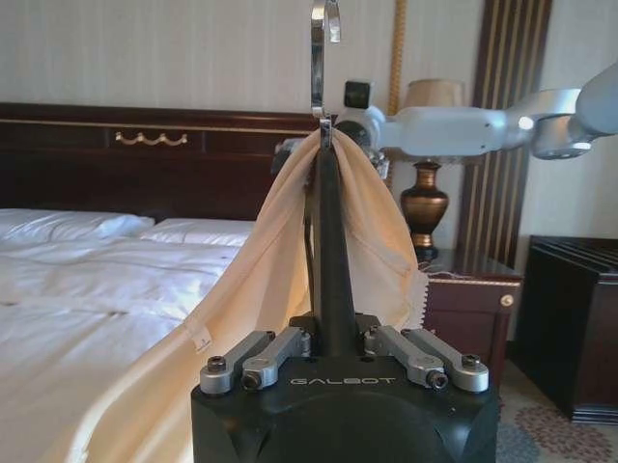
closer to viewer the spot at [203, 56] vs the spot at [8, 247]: spot at [8, 247]
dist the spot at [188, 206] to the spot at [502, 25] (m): 1.7
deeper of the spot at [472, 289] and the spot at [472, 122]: spot at [472, 289]
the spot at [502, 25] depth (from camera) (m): 1.7
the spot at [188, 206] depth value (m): 1.9
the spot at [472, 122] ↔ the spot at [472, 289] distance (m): 1.0
